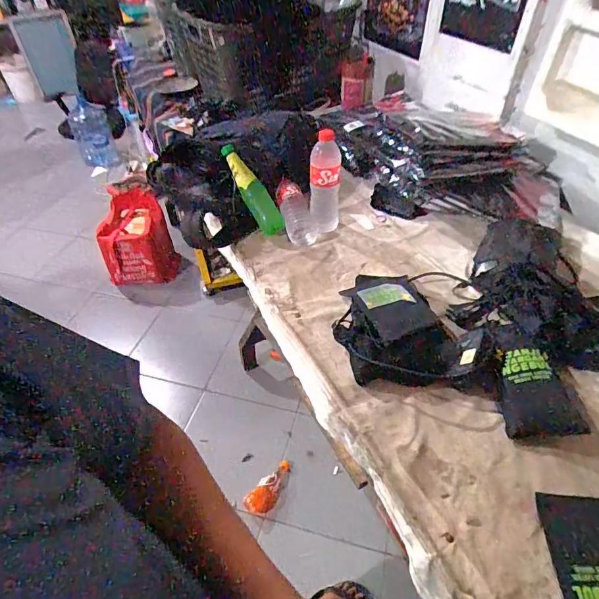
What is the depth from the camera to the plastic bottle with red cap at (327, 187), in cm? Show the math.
Edge pixels: (325, 128), (325, 234)
True size across the view ≈ 23.4 cm
Size in the image = 234 - 128 = 106 px
Focal length ≈ 410 px
Depth = focal length * true size / size in the image = 410 * 23.4 / 106 = 90.5 cm
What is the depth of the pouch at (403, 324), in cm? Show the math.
Edge pixels: (334, 337), (455, 337)
True size across the view ≈ 21.0 cm
Size in the image = 455 - 334 = 121 px
Depth = focal length * true size / size in the image = 410 * 21.0 / 121 = 71.2 cm
